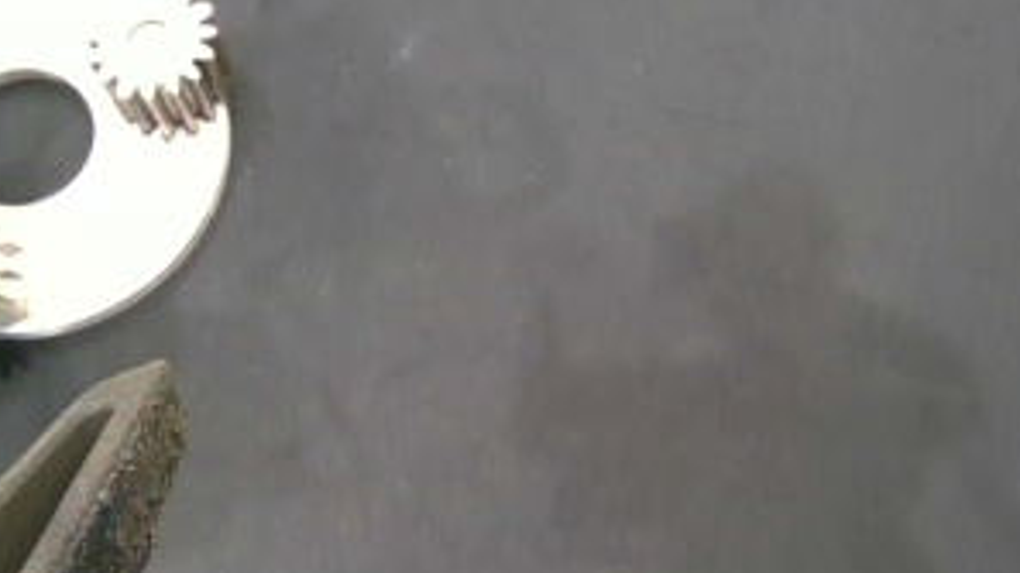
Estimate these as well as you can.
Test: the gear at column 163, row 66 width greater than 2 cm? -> Yes.
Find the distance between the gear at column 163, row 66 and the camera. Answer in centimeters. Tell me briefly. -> 36.3 cm, roughly.
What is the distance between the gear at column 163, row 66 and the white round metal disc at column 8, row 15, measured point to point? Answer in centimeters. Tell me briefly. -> About 6.7 cm.
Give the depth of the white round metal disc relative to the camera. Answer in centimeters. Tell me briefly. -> The depth is 38.2 cm.
